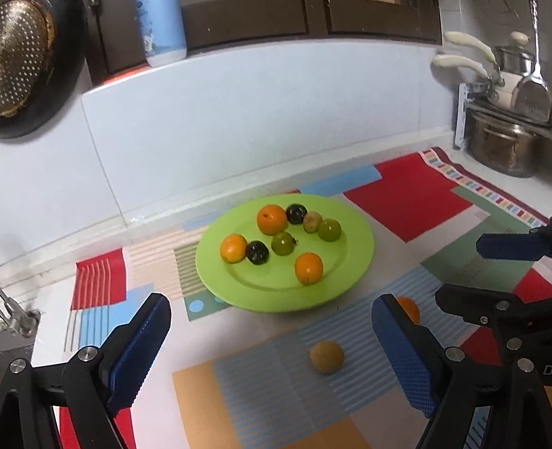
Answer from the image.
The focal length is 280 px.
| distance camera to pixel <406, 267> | 11.8 in |
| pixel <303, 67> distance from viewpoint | 14.6 in |
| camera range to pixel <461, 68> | 19.0 in |
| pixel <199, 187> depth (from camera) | 15.9 in |
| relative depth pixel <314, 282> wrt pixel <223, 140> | -3.7 in |
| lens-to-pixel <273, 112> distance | 15.3 in |
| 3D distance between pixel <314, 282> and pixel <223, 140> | 9.3 in |
